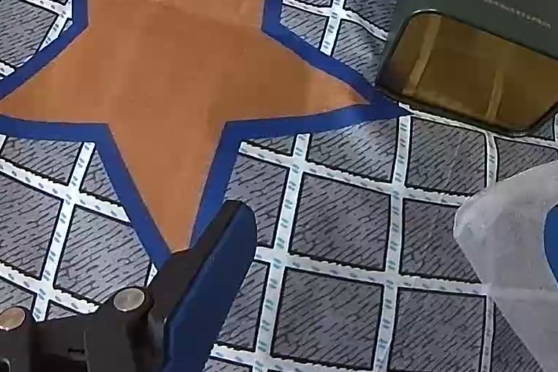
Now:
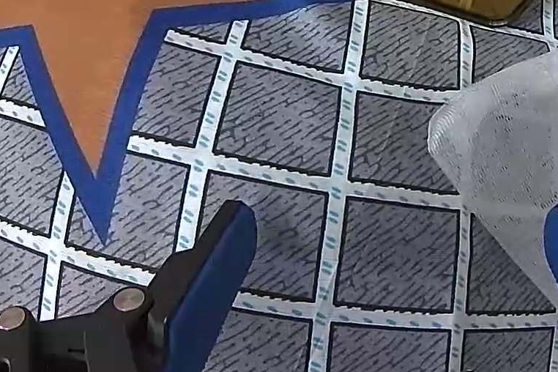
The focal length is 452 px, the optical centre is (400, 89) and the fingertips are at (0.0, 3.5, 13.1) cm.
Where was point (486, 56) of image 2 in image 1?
[508, 165]
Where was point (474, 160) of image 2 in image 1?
[496, 254]
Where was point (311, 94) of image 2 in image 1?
[367, 202]
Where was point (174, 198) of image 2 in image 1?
[256, 290]
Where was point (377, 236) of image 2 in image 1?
[422, 318]
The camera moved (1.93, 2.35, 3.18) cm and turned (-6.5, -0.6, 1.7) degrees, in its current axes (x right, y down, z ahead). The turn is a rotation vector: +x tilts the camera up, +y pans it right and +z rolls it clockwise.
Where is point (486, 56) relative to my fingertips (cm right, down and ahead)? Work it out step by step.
Match in image 1: (508, 165)
Lens distortion: small
Corrected for the turn = (508, 165) rotated by (6.5, 0.6, -1.7) degrees = (513, 110)
Disparity in y = 110 - 56 = 54 px
Pixels from centre = 110 - 89 = 21 px
Depth = (focal length · move down - pixels from centre · move ahead) / disparity = (452 · 2.35 - 21 · 3.18) / 54 = (1062.2 - 66.78) / 54 = 995.42 / 54 = 18.4 cm
Right of the camera = (x - centre x) · depth / focal length = (486 - 400) · 18.4 / 452 = 3.5 cm
Down from the camera = (y - centre y) · depth / focal length = (56 - 89) · 18.4 / 452 = -1.3 cm
From the fingertips = (right, down, depth) - fingertips = (3.5, -1.3, 18.4) - (0.0, 3.5, 13.1) = (3.5, -4.8, 5.3) cm
Between the fingers? no
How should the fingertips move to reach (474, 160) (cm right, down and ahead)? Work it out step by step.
Match in image 1: (496, 254)
Lens distortion: too large to triangulate
Depth ≈ 15.6 cm
Right of the camera = (x - centre x) · depth / focal length = (474 - 400) · 15.6 / 452 = 2.6 cm
Down from the camera = (y - centre y) · depth / focal length = (160 - 89) · 15.6 / 452 = 2.5 cm
From the fingertips = (right, down, depth) - fingertips = (2.6, 2.5, 15.6) - (0.0, 3.5, 13.1) = (2.6, -1.0, 2.5) cm
Between the fingers? no
